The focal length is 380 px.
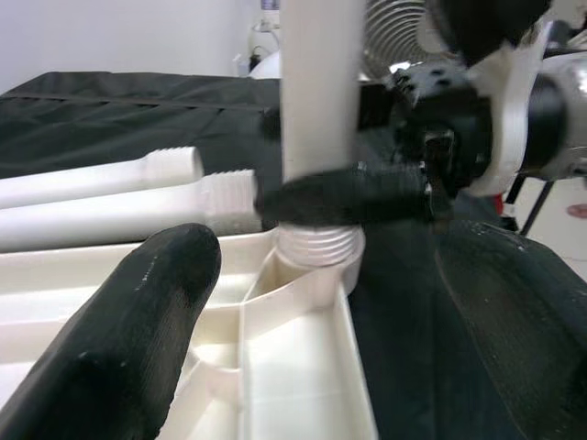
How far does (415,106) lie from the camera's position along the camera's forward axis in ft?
0.584

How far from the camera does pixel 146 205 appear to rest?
292 millimetres

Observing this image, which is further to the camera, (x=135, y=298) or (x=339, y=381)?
(x=339, y=381)

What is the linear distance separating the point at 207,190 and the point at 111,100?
347 millimetres

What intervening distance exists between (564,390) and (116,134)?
0.489 meters

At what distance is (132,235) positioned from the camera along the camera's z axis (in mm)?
291

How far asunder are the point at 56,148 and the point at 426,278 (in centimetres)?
41.4

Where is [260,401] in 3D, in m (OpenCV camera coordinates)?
(-0.020, 0.093, 0.188)

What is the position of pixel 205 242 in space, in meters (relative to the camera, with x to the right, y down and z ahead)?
(-0.023, 0.006, 0.090)

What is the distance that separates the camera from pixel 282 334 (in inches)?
8.56

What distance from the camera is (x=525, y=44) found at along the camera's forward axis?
142 millimetres

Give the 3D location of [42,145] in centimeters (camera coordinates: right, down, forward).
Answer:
(-29.6, -8.6, 41.9)

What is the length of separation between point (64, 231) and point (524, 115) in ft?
1.031

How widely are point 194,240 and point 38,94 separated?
0.606m

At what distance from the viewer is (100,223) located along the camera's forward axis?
288 mm

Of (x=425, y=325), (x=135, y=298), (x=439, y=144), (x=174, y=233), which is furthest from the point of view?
(x=425, y=325)

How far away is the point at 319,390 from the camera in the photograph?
192 mm

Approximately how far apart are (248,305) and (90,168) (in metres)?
0.206

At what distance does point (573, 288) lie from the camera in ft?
0.208

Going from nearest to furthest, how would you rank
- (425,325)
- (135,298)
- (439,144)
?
(135,298) → (439,144) → (425,325)

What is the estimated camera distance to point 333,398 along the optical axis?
190mm

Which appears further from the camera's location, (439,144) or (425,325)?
(425,325)

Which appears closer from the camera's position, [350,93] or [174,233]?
[174,233]
